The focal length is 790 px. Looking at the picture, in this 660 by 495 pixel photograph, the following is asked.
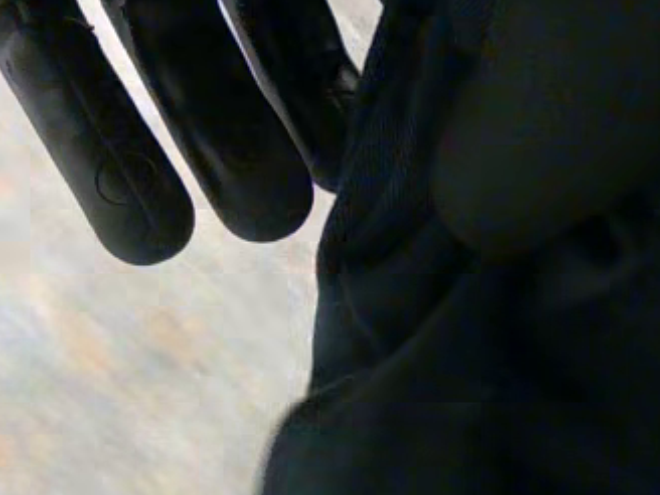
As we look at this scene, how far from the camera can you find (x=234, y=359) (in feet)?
1.942

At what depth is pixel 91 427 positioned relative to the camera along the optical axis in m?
0.580

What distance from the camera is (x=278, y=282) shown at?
60.3 centimetres

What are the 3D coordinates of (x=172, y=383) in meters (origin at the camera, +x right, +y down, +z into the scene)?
(-0.117, 0.100, 0.587)

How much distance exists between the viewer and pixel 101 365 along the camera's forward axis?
1.928 ft

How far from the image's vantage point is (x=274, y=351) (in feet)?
1.949

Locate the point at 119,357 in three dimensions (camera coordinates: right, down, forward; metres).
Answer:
(-0.155, 0.081, 0.589)

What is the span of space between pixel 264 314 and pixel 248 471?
0.115m

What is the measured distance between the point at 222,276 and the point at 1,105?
0.218m

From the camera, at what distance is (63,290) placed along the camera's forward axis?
595 millimetres

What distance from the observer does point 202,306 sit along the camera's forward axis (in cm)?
59.7

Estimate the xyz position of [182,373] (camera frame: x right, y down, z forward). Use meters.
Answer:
(-0.109, 0.093, 0.589)

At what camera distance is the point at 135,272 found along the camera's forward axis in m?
0.600

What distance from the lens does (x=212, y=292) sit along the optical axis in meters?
0.599
